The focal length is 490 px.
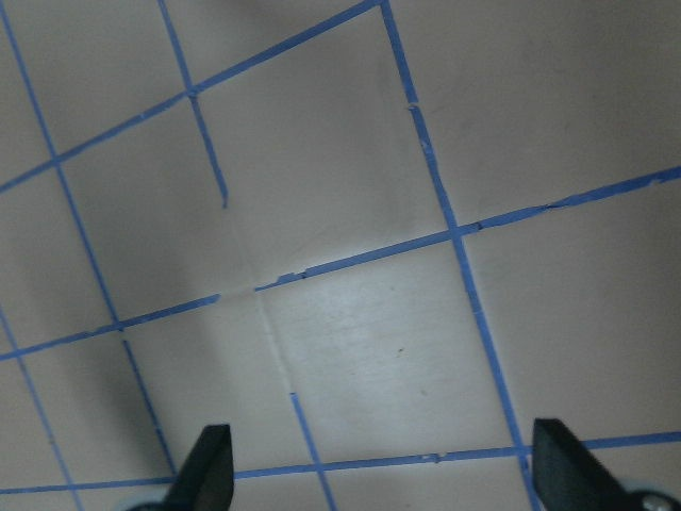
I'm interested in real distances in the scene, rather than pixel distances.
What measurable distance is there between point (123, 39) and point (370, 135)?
326 millimetres

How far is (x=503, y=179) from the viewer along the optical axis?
1.519 ft

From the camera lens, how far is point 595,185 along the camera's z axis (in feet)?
1.431

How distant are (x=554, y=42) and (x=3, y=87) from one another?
27.14 inches

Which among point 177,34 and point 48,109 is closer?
point 177,34

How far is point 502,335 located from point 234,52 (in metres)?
0.411

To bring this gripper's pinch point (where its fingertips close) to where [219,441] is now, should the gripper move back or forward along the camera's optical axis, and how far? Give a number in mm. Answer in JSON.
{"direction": "back", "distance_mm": 26}

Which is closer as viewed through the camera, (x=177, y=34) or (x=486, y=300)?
(x=486, y=300)

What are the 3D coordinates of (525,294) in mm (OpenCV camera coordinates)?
(178, 36, 479)

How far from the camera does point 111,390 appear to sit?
72.5 centimetres

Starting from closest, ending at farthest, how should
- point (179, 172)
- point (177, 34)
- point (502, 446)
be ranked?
1. point (502, 446)
2. point (177, 34)
3. point (179, 172)

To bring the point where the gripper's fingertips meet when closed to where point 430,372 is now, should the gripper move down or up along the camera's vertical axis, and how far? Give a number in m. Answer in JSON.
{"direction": "down", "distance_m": 0.066}

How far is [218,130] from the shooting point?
22.21 inches

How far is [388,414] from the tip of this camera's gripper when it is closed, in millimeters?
421

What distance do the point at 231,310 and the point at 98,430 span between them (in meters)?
0.341

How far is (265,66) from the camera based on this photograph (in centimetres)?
52.6

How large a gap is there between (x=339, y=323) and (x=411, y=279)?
0.100 meters

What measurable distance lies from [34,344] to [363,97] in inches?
25.25

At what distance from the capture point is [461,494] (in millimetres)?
550

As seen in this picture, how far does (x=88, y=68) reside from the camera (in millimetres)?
609

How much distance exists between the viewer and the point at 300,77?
20.23 inches

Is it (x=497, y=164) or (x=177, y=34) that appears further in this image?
(x=177, y=34)

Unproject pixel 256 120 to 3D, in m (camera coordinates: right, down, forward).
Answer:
(-0.093, -0.150, 0.543)

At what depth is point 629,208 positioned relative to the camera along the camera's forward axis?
43.0 cm

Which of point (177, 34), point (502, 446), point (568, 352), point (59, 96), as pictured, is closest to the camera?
point (568, 352)

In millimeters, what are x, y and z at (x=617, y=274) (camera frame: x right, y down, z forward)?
(249, 15, 445)

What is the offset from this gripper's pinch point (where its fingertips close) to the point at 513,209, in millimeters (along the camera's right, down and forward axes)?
(150, -103, 305)
